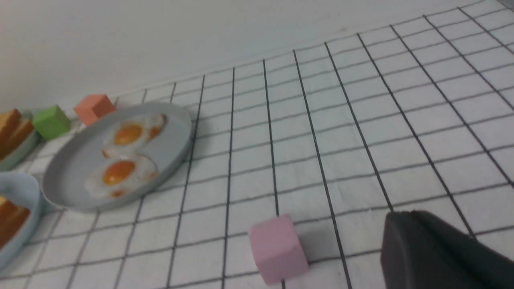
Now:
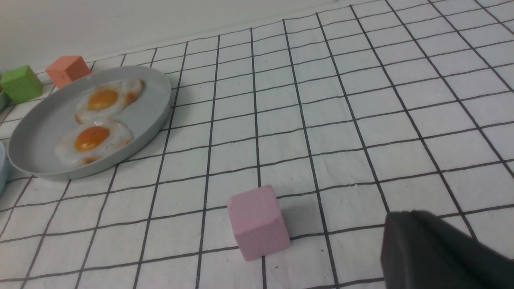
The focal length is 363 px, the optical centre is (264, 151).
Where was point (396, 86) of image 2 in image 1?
[404, 112]
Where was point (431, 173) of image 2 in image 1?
[442, 196]
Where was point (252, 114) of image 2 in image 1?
[268, 143]
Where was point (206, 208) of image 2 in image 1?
[228, 235]
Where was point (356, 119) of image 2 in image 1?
[368, 146]
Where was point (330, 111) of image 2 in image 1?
[342, 138]
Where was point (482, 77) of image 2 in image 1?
[488, 101]
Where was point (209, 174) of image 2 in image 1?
[229, 202]
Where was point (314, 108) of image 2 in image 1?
[327, 136]
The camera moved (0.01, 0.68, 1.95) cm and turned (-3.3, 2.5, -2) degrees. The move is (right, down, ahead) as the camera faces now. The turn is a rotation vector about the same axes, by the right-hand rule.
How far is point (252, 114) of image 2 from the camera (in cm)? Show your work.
Match in image 1: (268, 143)
Lens distortion: small
With the camera's turn undone = (268, 143) rotated by (3.3, -2.5, 2) degrees = (253, 122)
Disparity in y = 122 − 114 = 8 px, too small to triangulate
Depth ≈ 38.6 cm
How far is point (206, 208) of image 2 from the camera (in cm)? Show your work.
Match in image 1: (228, 235)
Lens distortion: small
With the camera's turn undone = (228, 235) rotated by (3.3, -2.5, 2) degrees = (210, 212)
Disparity in x = 210 − 206 = 4 px, too small to triangulate
Depth ≈ 30.7 cm
